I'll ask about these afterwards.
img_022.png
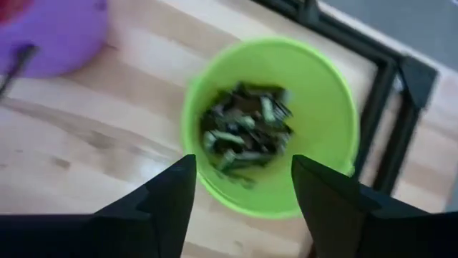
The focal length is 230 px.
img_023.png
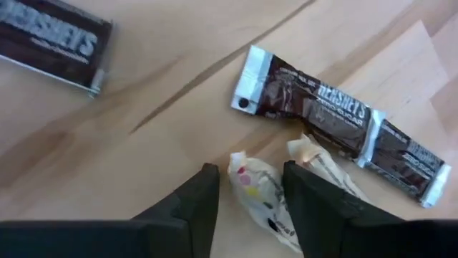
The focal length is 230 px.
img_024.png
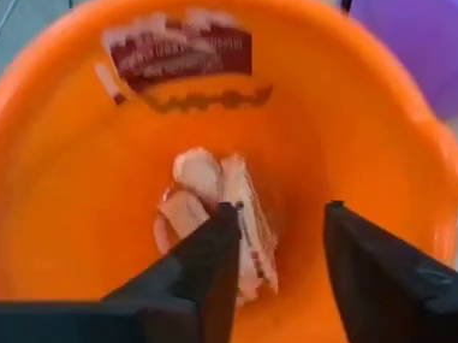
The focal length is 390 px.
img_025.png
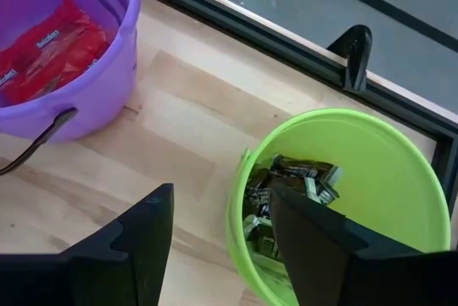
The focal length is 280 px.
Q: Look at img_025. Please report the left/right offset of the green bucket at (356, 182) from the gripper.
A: Right by 132 mm
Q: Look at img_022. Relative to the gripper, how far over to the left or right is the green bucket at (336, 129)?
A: Right by 91 mm
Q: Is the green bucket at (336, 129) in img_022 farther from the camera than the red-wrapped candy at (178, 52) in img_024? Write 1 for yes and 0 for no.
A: 1
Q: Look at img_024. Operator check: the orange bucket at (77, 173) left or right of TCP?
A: Left
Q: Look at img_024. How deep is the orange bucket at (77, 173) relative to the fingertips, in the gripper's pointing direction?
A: 67 mm
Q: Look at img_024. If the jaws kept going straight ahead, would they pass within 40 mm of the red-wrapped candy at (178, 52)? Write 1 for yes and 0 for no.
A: 0
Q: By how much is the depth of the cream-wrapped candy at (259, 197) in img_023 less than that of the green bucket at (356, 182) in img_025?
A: 151 mm
